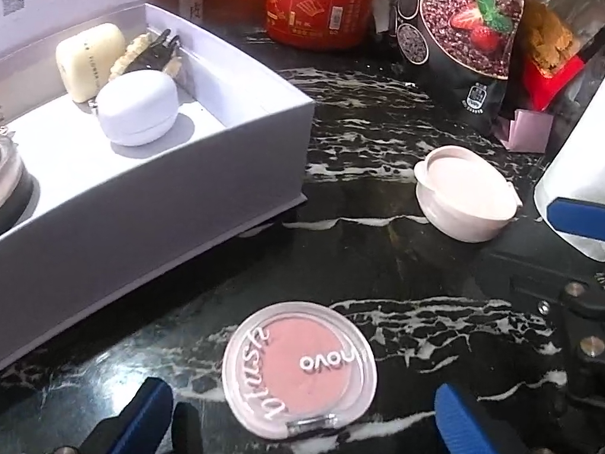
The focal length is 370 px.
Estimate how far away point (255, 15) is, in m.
0.291
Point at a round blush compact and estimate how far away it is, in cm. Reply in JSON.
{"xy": [299, 369], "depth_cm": 12.7}
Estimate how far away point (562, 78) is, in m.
0.181
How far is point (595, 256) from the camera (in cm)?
19.2
